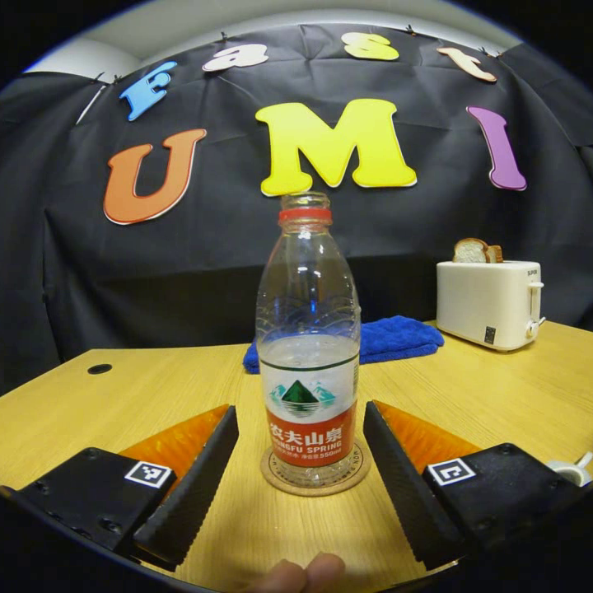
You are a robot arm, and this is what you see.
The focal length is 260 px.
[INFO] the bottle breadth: 5.4 cm
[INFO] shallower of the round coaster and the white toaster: The round coaster
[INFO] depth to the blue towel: 39.9 cm
